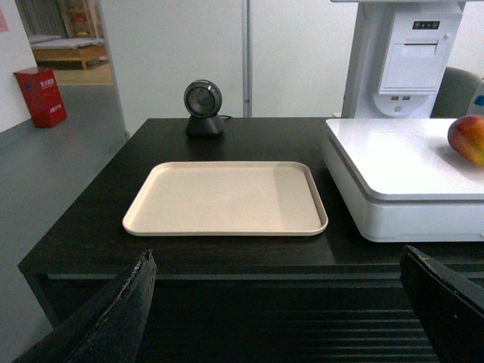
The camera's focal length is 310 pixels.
<question>Can you see if the beige tray is left of the fingertips? Answer yes or no.</question>
<answer>Yes</answer>
<question>How far away along the pointing direction is the beige tray from the gripper fingertips? Round it.</question>
<answer>About 36 centimetres</answer>
